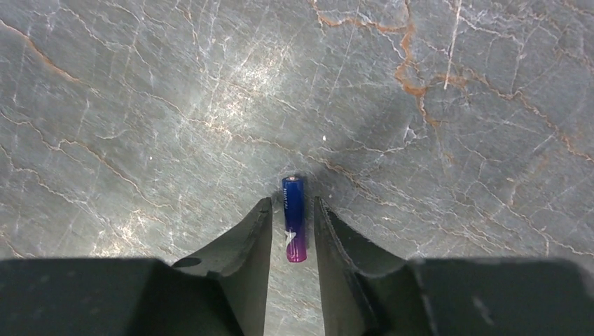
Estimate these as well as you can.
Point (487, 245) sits 14.7 centimeters from the camera.
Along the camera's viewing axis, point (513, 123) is 13.2 centimeters out.
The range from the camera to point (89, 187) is 17.1 centimeters.
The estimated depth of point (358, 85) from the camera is 13.7 centimeters.
